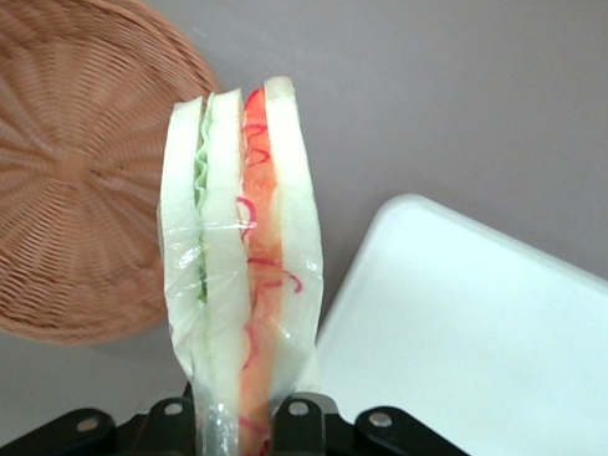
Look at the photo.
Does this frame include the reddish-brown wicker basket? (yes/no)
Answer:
yes
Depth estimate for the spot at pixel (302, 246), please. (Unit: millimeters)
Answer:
139 mm
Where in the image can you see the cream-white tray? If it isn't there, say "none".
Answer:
(502, 347)
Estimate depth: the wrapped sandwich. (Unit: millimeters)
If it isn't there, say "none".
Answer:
133 mm
